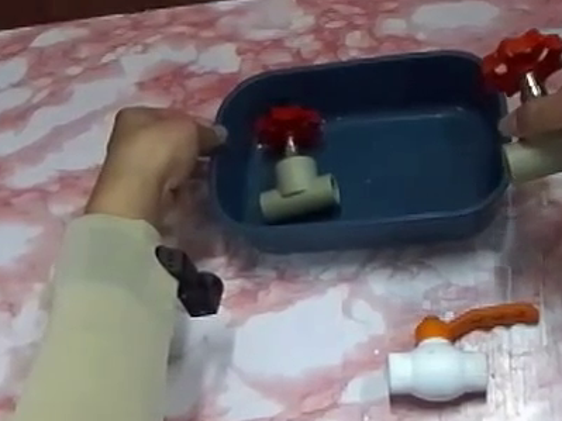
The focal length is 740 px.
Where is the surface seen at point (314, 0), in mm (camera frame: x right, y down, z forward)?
(37, -218, 791)

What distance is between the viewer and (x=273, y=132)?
2.154 ft

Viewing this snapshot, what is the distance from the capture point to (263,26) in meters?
0.787

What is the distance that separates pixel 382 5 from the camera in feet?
2.512

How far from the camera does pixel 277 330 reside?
1.983 ft

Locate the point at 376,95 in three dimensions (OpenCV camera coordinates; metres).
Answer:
(0.088, -0.104, 0.674)

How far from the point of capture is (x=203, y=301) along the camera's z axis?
0.542 metres

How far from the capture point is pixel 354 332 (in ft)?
1.923

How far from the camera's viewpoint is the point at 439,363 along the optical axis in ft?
1.697

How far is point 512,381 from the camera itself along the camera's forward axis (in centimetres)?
53.2

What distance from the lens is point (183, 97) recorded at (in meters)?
0.762

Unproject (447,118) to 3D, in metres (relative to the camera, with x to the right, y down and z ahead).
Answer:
(0.149, -0.081, 0.655)
